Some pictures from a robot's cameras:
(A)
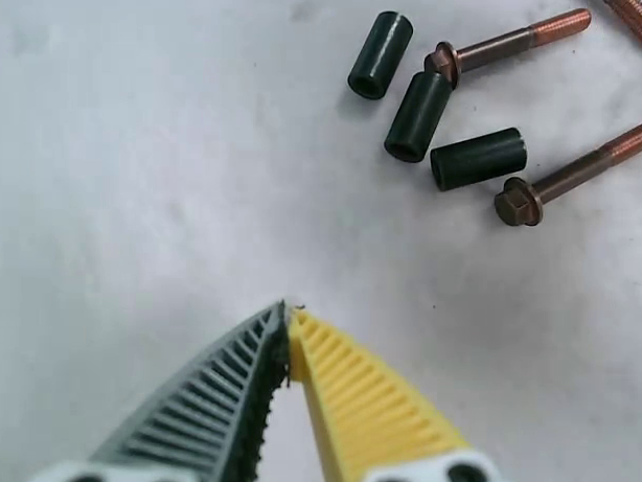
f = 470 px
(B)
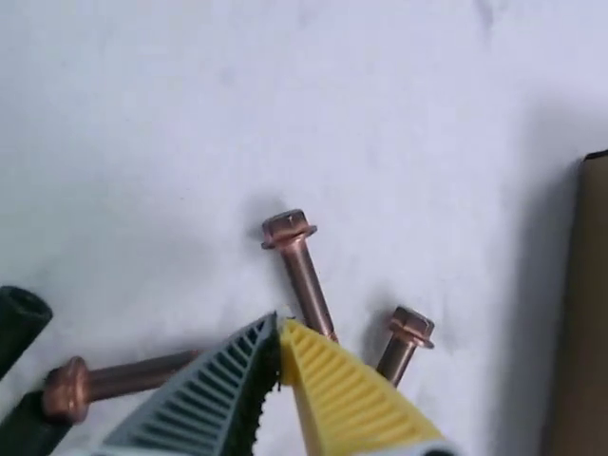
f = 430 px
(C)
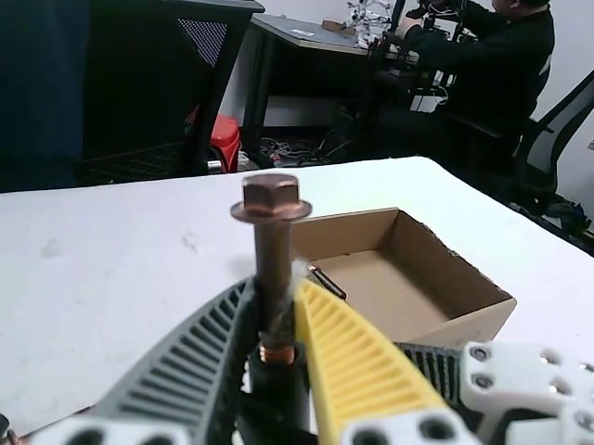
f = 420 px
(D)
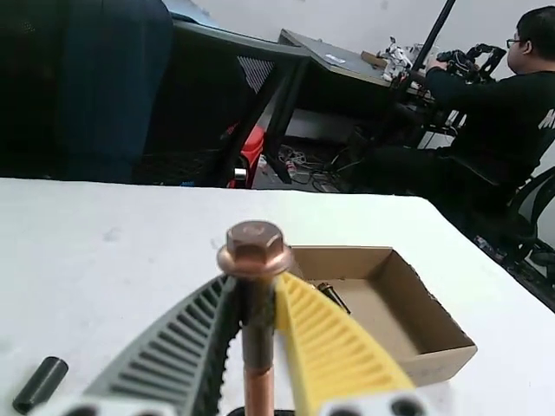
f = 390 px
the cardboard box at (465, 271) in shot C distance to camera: 35.4 cm
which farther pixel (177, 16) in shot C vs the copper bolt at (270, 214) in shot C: Pixel (177, 16) in shot C
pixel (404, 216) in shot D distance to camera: 62.6 cm
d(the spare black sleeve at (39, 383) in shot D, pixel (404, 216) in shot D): 53.1 cm
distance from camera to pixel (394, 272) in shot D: 45.3 cm
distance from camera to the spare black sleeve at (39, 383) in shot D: 24.5 cm
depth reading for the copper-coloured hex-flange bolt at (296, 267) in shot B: 13.2 cm
